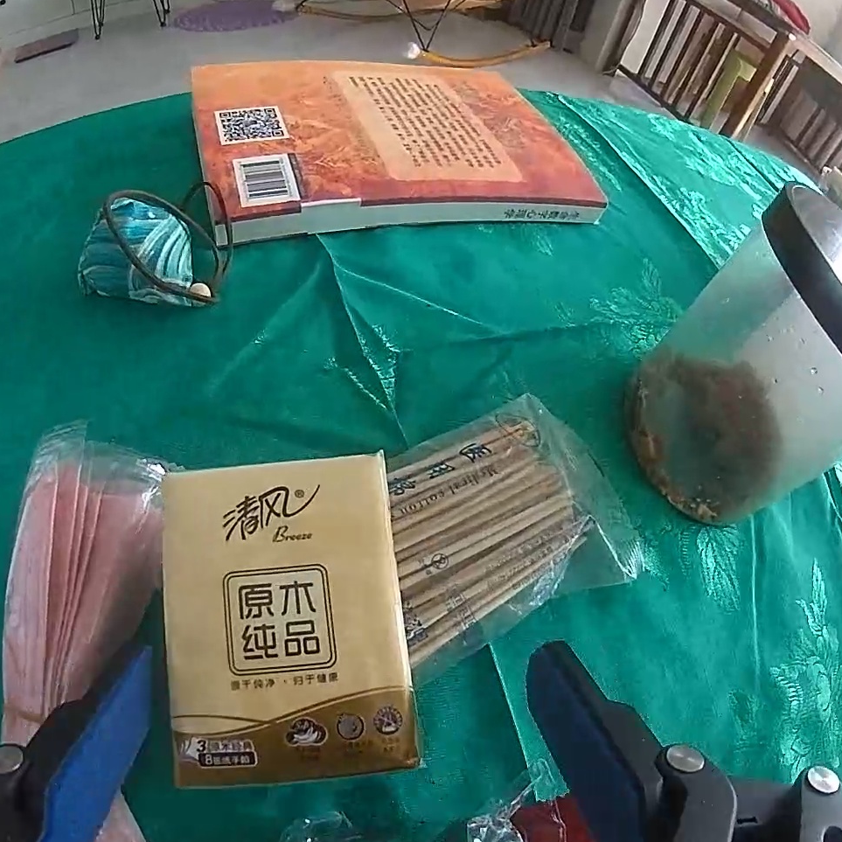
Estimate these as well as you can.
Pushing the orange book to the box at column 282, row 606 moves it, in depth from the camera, closer
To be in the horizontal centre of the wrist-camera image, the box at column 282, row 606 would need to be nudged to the right.
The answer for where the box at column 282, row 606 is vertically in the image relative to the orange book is down.
